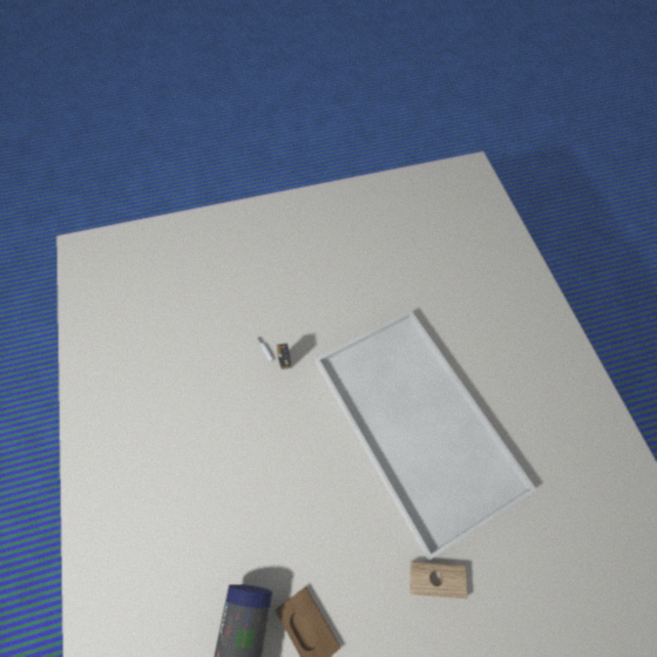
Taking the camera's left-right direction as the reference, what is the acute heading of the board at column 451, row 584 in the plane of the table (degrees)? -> approximately 4°
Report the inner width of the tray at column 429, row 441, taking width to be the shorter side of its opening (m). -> approximately 0.16 m
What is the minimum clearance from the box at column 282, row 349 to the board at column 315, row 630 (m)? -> approximately 0.29 m
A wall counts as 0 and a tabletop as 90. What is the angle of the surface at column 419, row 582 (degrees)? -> approximately 89°
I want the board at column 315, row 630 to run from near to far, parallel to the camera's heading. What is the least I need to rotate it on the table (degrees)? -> approximately 36°
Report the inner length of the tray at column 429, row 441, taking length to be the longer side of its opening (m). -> approximately 0.29 m
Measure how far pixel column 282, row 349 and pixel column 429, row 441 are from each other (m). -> approximately 0.25 m
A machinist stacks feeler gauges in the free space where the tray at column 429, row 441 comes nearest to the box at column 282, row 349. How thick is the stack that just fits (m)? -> approximately 0.04 m
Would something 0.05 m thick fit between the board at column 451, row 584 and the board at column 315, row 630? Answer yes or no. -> yes
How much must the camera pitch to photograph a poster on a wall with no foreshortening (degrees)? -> approximately 65°
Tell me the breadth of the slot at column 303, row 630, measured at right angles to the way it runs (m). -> approximately 0.02 m
